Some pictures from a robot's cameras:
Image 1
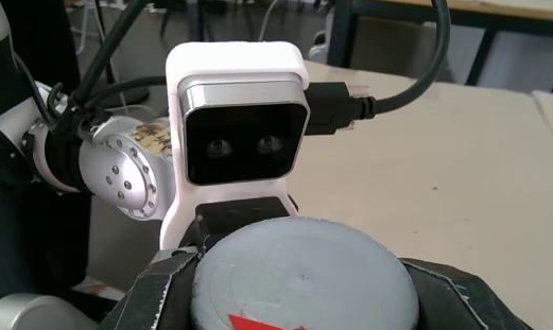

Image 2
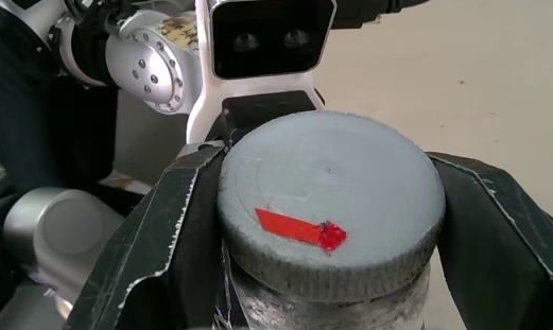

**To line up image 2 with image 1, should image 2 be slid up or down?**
Down.

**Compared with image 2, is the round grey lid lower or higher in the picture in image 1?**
Lower.

